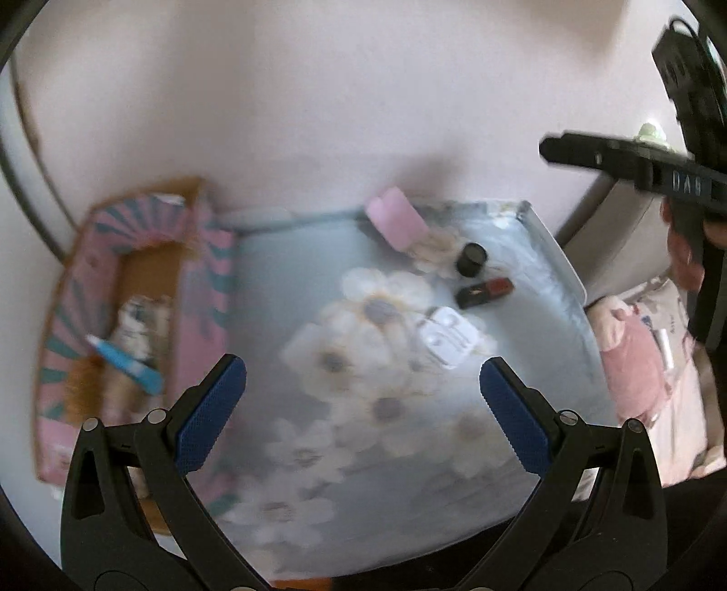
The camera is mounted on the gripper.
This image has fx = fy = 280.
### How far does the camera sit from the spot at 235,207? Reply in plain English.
0.304 m, roughly.

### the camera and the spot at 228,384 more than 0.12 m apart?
no

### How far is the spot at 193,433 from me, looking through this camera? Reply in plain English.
Roughly 0.062 m.

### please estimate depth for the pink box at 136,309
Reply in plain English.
That's 0.218 m.

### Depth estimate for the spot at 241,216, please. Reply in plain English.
It's roughly 0.317 m from the lens.

